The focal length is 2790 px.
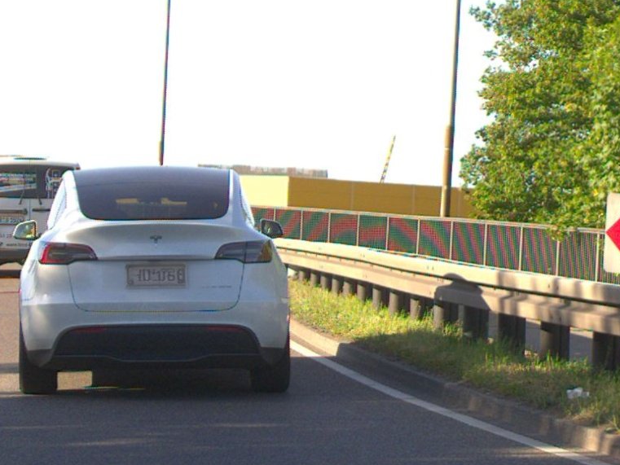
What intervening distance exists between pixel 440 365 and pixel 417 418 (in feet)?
9.01

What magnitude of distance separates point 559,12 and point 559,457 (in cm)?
2831

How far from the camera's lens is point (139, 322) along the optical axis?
18.6 meters

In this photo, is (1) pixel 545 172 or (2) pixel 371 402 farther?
(1) pixel 545 172

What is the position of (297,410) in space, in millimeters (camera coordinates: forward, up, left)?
(18611, -1178, 81)

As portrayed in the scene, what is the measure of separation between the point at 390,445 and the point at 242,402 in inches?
124

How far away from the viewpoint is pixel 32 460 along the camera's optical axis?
15.4m

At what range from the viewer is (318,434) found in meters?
17.2

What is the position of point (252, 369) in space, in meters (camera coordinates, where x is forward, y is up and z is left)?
(18.73, -0.91, 0.39)

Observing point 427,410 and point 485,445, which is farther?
point 427,410

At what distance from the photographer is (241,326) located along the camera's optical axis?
18.6m

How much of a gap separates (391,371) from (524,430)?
4827 mm

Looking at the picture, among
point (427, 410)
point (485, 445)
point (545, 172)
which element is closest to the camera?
point (485, 445)

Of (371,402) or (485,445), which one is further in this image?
(371,402)

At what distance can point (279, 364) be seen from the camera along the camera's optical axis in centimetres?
1882

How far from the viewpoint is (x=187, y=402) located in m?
18.9

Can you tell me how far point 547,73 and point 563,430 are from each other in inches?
1024

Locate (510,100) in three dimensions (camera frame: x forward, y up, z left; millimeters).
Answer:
(43160, 2024, -3096)

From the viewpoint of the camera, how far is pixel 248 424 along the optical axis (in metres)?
17.7

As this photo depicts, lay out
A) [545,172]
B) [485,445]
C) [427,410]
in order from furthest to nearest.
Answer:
[545,172], [427,410], [485,445]

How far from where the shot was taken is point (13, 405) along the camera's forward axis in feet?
63.2

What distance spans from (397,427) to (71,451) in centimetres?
251

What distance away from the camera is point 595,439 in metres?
15.9
